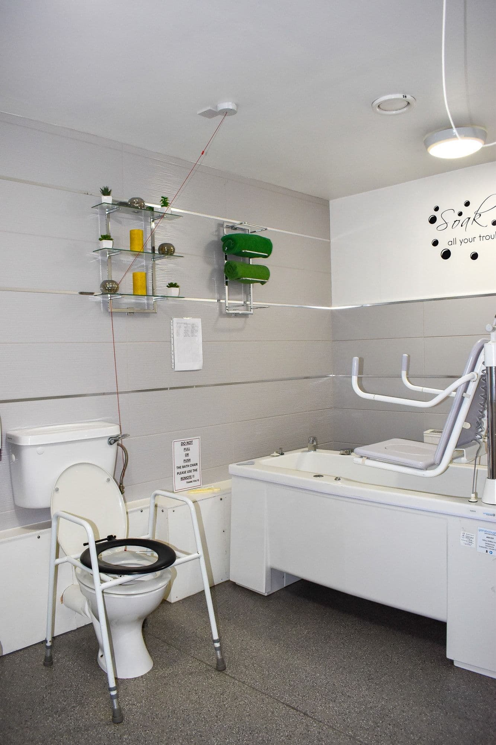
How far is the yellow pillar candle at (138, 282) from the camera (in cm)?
304.3
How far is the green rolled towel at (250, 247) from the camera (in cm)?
346.5
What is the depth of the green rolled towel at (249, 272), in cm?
348.8
